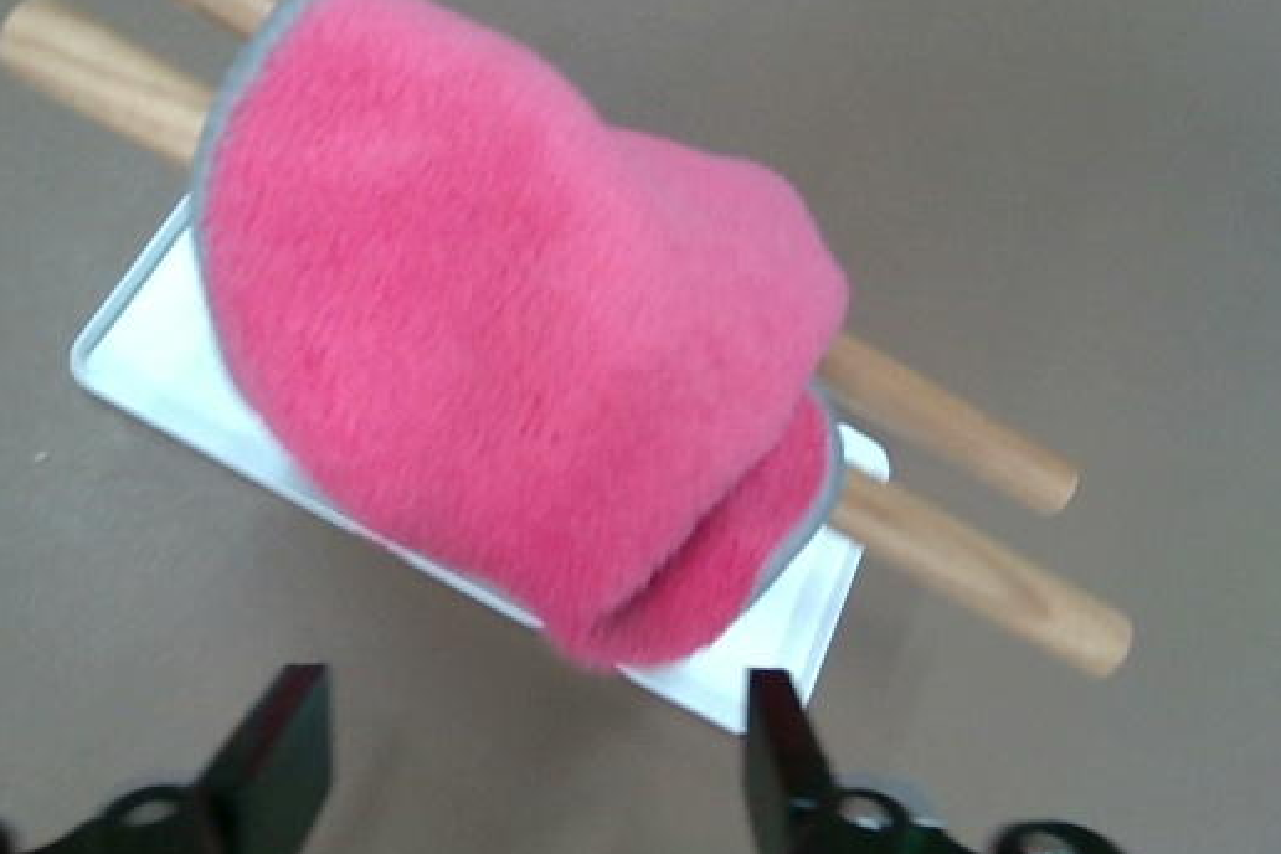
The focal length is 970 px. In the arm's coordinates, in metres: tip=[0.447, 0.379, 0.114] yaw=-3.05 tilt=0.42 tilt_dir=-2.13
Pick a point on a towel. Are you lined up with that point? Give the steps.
Towel: pixel (515, 356)
Spot straight below the gripper: (459, 658)
Offset right in the image ≈ -0.014 m, ignoring height (the point only appears right of the landing spot because of the viewpoint)
Offset up in the image ≈ 0.047 m
Image right, in the arm's axes = (cos(yaw), sin(yaw)) = (cos(-3.05), sin(-3.05)) = (-0.996, -0.091)
Image up, in the arm's axes = (-sin(yaw), cos(yaw)) = (0.091, -0.996)
Move = offset right · image right + offset up · image up = -0.014 · (-0.996, -0.091) + 0.047 · (0.091, -0.996) = (0.018, -0.046) m
Target = tip + move = (0.447, 0.379) + (0.018, -0.046) = (0.465, 0.333) m
Distance to move = √(0.018² + (-0.046)²) = 0.049 m
Lined up (within 0.02 m)? 0.049 ≥ 0.02, so no
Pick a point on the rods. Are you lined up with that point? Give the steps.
Rods: pixel (969, 435)
Spot straight below the gripper: (459, 658)
Offset right in the image ≈ 0.107 m
Offset up in the image ≈ 0.051 m
Image right, in the arm's axes = (cos(yaw), sin(yaw)) = (cos(-3.05), sin(-3.05)) = (-0.996, -0.091)
Image up, in the arm's axes = (-sin(yaw), cos(yaw)) = (0.091, -0.996)
Move = offset right · image right + offset up · image up = 0.107 · (-0.996, -0.091) + 0.051 · (0.091, -0.996) = (-0.102, -0.061) m
Target = tip + move = (0.447, 0.379) + (-0.102, -0.061) = (0.345, 0.318) m
Distance to move = √((-0.102)² + (-0.061)²) = 0.119 m
Lined up (within 0.02 m)? 0.119 ≥ 0.02, so no
